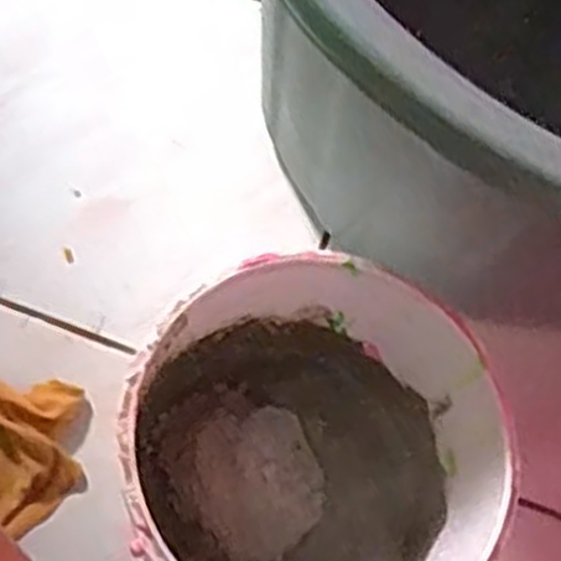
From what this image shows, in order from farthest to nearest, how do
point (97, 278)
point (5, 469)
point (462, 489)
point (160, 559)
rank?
point (97, 278), point (5, 469), point (462, 489), point (160, 559)

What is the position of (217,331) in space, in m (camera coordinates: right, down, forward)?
(-0.037, 0.029, 0.540)

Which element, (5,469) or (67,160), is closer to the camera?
(5,469)

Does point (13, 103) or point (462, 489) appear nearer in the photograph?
point (462, 489)

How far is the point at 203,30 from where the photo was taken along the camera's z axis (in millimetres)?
694

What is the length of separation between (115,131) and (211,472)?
256 mm

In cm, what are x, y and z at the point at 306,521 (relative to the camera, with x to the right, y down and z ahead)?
(1.4, 14.2, 56.0)

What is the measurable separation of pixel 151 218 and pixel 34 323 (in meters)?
0.109

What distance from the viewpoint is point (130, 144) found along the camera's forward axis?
0.653 metres

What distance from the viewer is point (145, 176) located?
25.53 inches

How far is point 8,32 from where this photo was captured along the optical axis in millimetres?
675

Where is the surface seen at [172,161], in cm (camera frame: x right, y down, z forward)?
(-7.8, -8.6, 66.0)

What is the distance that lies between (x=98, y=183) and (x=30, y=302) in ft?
0.314

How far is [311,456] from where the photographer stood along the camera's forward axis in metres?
0.578

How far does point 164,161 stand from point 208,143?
37mm

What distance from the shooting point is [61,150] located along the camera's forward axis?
2.125 ft

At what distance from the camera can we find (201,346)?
545 millimetres

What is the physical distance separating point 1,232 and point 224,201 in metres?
0.158

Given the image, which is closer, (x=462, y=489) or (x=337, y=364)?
(x=462, y=489)

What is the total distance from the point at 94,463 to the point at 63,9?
1.107 ft

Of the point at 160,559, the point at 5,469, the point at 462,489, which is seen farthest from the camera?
the point at 5,469

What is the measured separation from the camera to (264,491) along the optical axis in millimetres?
546

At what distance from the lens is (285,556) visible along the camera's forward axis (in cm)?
55.7
